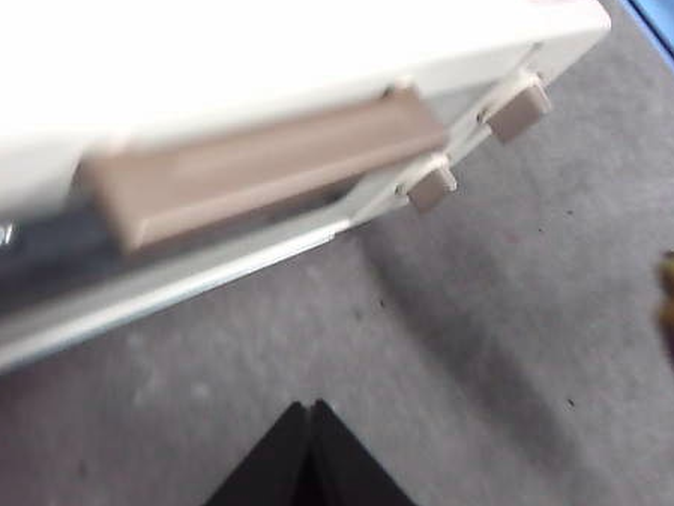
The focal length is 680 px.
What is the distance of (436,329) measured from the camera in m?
0.475

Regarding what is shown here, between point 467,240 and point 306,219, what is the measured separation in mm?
193

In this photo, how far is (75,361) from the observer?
0.341 m

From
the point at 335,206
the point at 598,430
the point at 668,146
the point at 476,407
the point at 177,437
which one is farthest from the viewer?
the point at 668,146

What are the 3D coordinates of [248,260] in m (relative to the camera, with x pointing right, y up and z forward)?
(-0.050, -0.004, 0.382)

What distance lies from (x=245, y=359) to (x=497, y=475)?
0.182m

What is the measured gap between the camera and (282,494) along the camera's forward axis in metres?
0.091

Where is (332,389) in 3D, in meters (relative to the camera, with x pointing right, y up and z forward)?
(-0.003, -0.082, 0.409)

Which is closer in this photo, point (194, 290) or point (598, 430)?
point (194, 290)

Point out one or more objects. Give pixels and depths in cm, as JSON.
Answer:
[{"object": "oven", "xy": [119, 32], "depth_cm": 18.0}]

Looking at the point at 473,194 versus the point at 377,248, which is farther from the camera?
the point at 473,194

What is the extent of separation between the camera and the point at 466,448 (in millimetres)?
438

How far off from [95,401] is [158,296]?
6.0 cm

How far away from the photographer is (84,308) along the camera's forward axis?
1.001 ft

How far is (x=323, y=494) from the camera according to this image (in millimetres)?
96

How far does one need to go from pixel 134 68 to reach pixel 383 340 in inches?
11.82

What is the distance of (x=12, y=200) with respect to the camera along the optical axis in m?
0.180

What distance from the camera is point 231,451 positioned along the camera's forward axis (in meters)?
0.359
